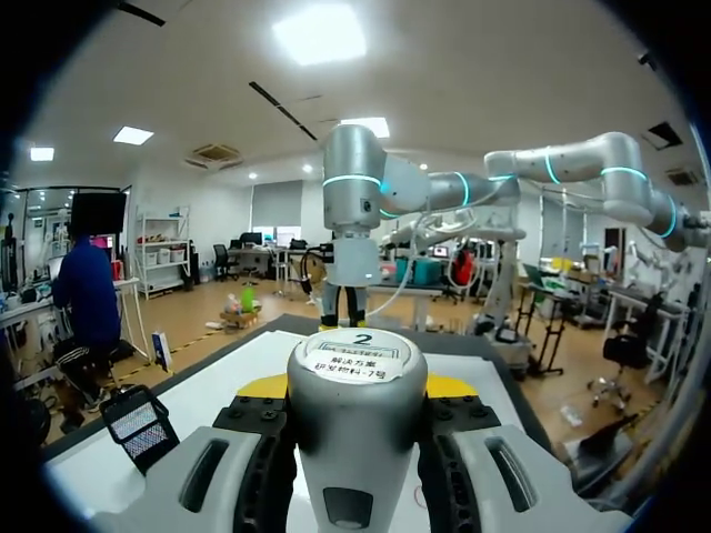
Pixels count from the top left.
- How far from the camera would you say pixel 410,424 is?
- ~7 centimetres
- How far is pixel 426,353 from where the picture was taken?
- ~54 centimetres
- How much further from the lens than pixel 378,391 is pixel 171,260?
- ~344 centimetres
- Estimate depth: pixel 302,176.
- ~497 centimetres
- What's the camera depth reading for pixel 462,350?
- ~55 centimetres
- Depth estimate for pixel 291,182, please.
- ~519 centimetres
